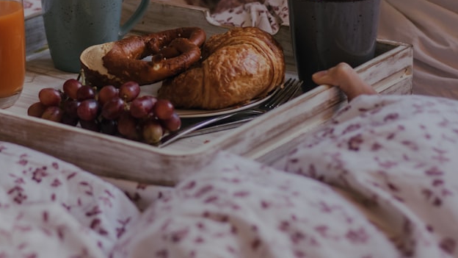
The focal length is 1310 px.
- For this image, determine the depth of the wooden breakfast tray located at (87, 150). Use centimeters.
- 102.6 cm
- Quick one: depth of the croissant, in centimeters?
- 109.2 cm
- Let me know the depth of the speckled glaze mug located at (84, 5). Use centimeters.
- 119.4 cm
- Please determine how far apart the speckled glaze mug located at (84, 5) and the croissant located at (229, 72) are. Use centimeters.
- 16.8 cm
